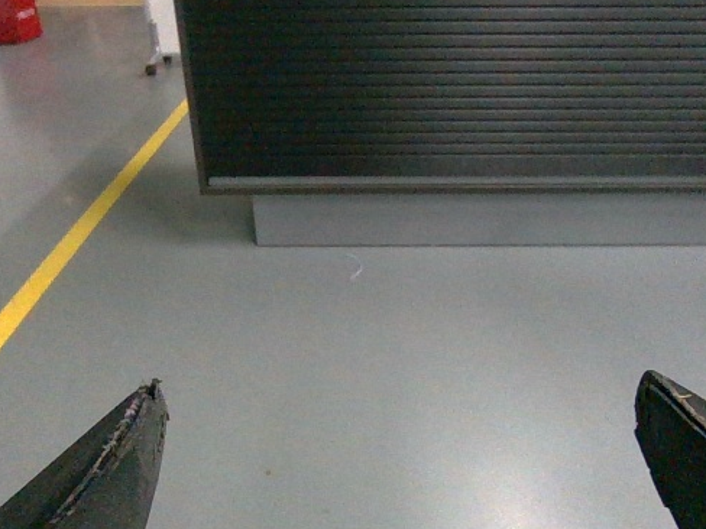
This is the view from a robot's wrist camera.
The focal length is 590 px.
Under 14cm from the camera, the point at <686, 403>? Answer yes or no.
Yes.

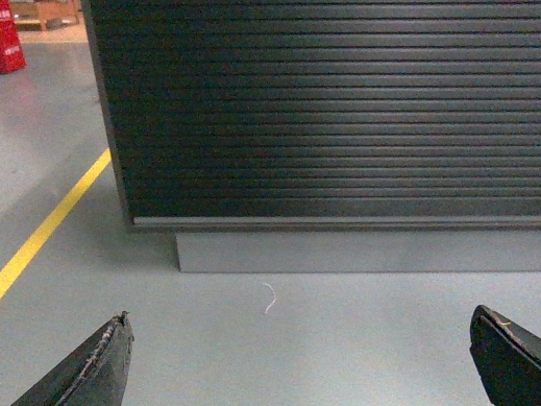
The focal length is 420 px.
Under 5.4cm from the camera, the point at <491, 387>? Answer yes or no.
No.

